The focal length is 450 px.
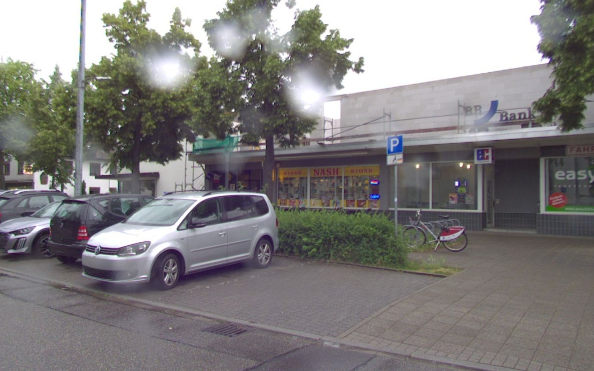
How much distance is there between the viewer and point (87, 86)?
751 inches

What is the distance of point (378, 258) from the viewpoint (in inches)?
401

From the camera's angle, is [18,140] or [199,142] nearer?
[199,142]

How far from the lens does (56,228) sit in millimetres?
9240

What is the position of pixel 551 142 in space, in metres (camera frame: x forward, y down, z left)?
(17.66, -1.55, -9.24)

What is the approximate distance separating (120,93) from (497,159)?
16.5 m

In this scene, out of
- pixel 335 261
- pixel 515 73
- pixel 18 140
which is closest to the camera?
pixel 335 261

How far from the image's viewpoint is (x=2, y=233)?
33.5 feet

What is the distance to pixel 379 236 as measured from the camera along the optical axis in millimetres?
10548

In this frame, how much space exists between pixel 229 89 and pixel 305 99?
2.67m

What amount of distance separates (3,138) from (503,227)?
32269mm

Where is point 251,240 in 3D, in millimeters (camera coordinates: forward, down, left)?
(9182, 1095, 938)

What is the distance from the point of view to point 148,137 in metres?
24.9

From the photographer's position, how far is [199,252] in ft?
26.1

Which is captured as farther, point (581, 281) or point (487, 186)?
point (487, 186)

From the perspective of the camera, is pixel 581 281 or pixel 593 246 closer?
pixel 581 281

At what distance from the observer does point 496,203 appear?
66.8 feet

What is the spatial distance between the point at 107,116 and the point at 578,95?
668 inches

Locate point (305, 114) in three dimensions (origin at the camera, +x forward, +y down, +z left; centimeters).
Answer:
(1772, -270, -32)

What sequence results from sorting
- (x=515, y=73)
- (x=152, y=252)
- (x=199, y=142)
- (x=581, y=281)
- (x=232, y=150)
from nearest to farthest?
1. (x=152, y=252)
2. (x=581, y=281)
3. (x=515, y=73)
4. (x=232, y=150)
5. (x=199, y=142)

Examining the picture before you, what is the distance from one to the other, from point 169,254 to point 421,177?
1895 centimetres

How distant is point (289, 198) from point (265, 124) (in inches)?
380

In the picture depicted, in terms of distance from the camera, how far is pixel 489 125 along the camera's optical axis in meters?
18.1
